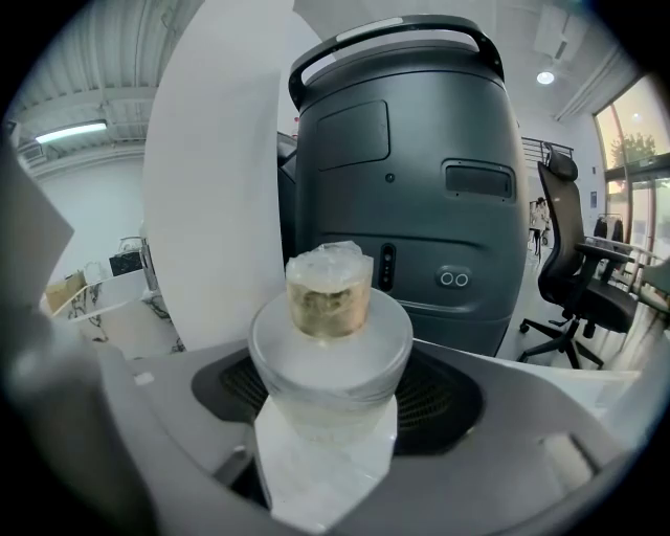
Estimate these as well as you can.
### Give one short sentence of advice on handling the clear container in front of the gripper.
Grip it gently but securely around its body and keep it upright, since it may be breakable.

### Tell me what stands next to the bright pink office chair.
The office chair is black, not pink.

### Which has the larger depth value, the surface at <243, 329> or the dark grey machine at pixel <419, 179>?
The surface at <243, 329>

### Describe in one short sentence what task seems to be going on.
A gripper seems to be holding or picking up a clear, glass-like container with a gold-coloured neck.

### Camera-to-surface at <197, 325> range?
21.3 cm

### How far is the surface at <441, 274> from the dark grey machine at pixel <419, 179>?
16.0 cm

